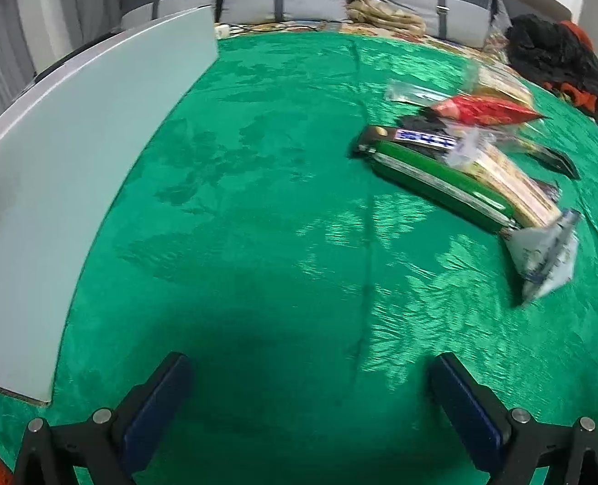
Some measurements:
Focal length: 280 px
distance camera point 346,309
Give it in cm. 12.1
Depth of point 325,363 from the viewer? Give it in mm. 107
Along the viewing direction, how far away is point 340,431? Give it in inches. 3.5
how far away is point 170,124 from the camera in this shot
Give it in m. 0.232
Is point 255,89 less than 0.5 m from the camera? yes
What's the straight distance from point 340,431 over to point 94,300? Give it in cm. 14.4
